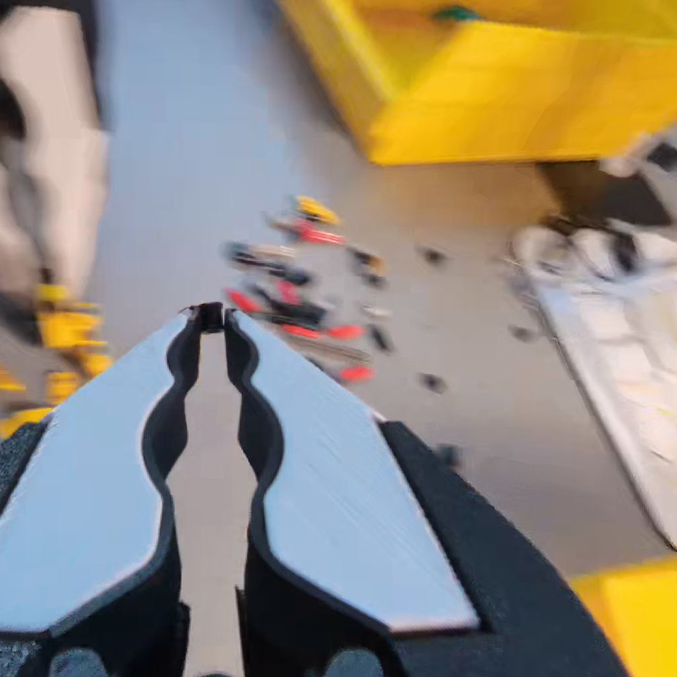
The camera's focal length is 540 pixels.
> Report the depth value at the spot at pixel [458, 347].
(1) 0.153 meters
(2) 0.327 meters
(2) 0.327 meters
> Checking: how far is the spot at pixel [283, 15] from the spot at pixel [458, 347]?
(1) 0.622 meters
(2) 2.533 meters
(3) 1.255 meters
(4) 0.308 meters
(4) 0.308 meters
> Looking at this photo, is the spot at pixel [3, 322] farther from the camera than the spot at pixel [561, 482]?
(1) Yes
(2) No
(2) No
